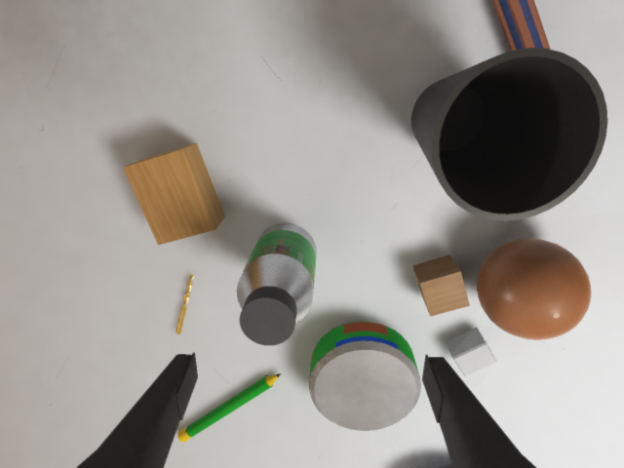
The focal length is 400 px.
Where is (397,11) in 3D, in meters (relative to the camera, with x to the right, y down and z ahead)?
(0.052, -0.135, 0.245)

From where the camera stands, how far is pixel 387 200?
287 mm

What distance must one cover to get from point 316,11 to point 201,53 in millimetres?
77

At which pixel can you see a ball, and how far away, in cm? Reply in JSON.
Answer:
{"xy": [533, 289], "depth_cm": 24.0}

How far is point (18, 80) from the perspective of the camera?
270mm

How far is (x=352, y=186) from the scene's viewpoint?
285 millimetres

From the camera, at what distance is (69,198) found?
29.8 centimetres

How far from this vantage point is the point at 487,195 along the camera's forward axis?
198 mm

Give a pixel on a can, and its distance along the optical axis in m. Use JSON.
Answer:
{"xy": [364, 376], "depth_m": 0.300}

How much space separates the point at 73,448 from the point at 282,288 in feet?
1.06

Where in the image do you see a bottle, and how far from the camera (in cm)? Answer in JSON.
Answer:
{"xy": [277, 284], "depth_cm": 22.5}

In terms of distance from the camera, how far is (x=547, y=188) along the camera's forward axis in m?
0.18

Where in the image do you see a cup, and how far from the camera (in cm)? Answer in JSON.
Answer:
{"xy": [513, 132], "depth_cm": 22.6}

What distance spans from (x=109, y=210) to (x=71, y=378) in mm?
170

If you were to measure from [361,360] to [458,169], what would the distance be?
0.496 ft

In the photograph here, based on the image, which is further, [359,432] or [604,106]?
[359,432]

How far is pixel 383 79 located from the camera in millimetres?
259

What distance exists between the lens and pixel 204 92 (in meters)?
0.27

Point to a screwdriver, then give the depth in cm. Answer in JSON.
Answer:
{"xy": [521, 23], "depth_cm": 22.7}

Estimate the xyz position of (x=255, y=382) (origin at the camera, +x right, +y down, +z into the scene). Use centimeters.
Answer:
(-4.8, 12.7, 34.6)

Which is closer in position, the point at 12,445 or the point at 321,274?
the point at 321,274

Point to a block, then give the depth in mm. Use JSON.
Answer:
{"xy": [441, 285], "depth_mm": 278}

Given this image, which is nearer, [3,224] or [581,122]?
[581,122]
